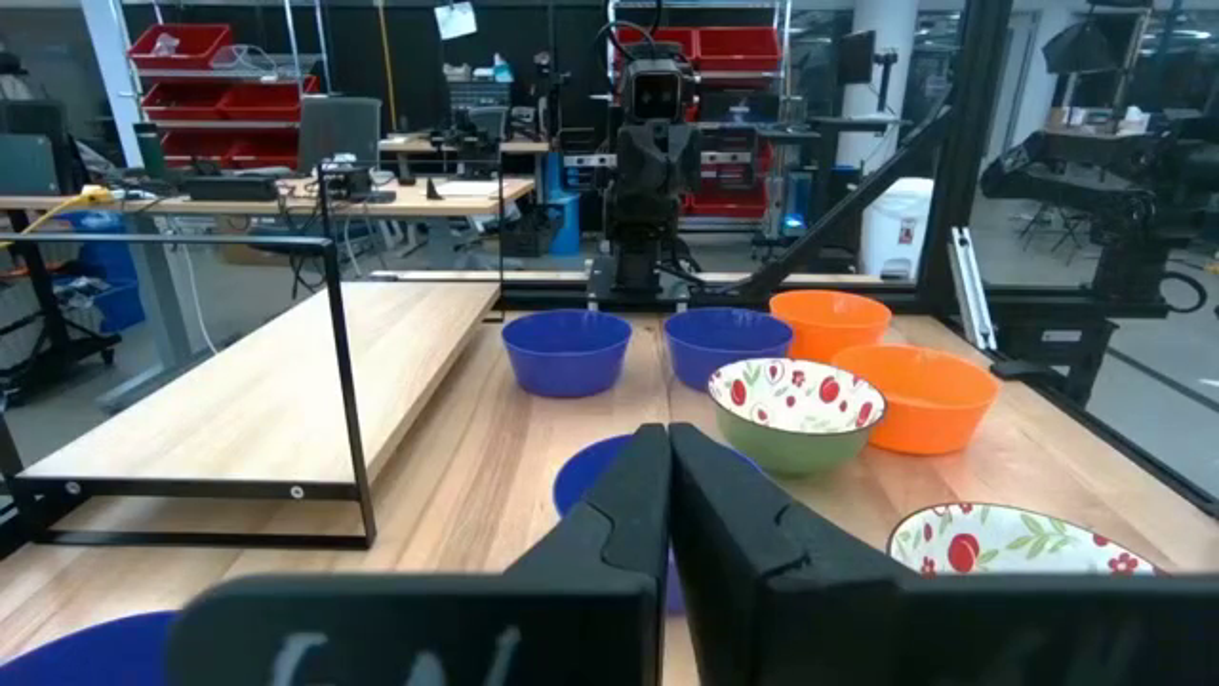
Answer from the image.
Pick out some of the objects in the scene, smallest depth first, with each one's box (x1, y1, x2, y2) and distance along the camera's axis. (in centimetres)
1. white floral plate: [888, 503, 1162, 575], 30.5 cm
2. green floral bowl: [709, 358, 886, 474], 48.1 cm
3. orange bowl: [832, 345, 1000, 455], 51.6 cm
4. blue bowl: [503, 311, 630, 398], 52.1 cm
5. blue bowl: [665, 309, 794, 393], 62.5 cm
6. orange bowl: [769, 290, 891, 364], 67.8 cm
7. red storage bin: [229, 131, 297, 170], 355.0 cm
8. red storage bin: [141, 82, 230, 120], 355.1 cm
9. red storage bin: [219, 76, 318, 122], 358.5 cm
10. red storage bin: [130, 25, 232, 71], 358.9 cm
11. computer monitor: [836, 30, 876, 86], 362.6 cm
12. red storage bin: [697, 27, 781, 72], 366.4 cm

